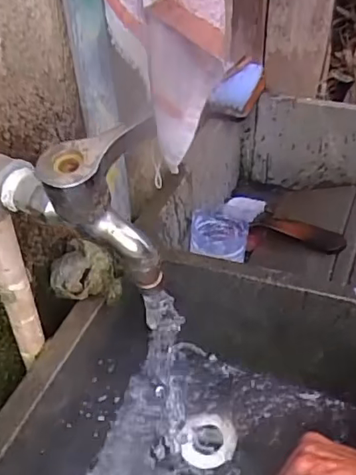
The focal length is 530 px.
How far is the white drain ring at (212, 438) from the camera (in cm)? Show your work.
Edge pixels: (179, 440), (237, 440)
Real span ~ 5.9 cm
Span in the image = 237 - 179 = 58 px
Distance = focal length * real span / span in the image = 530 * 5.9 / 58 = 53.9 cm
